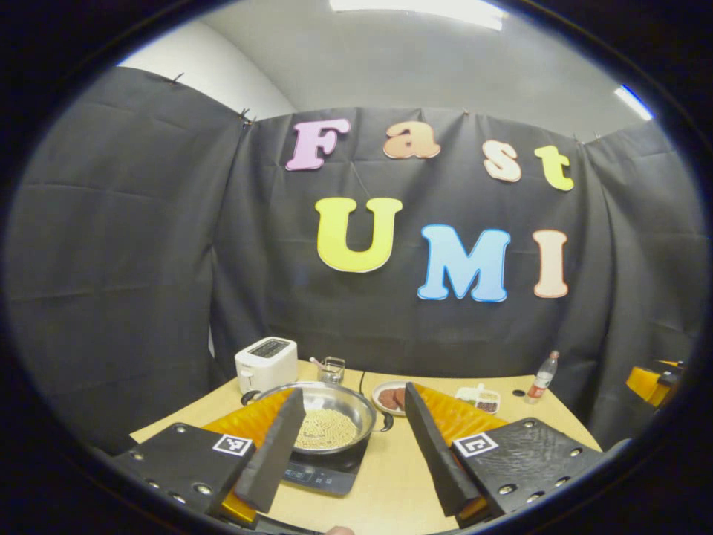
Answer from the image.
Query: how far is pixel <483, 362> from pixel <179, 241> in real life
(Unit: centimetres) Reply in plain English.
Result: Pixel <179, 241> and pixel <483, 362> are 155.3 centimetres apart.
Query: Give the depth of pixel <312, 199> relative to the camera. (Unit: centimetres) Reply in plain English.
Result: Pixel <312, 199> is at a depth of 103.4 centimetres.
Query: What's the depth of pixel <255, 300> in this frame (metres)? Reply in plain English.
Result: Pixel <255, 300> lies at roughly 1.085 metres from the camera.
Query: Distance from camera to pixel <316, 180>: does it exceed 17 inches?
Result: yes
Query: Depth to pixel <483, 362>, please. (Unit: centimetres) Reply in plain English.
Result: Pixel <483, 362> sits 91.1 centimetres from the camera.
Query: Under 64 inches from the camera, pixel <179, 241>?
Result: yes
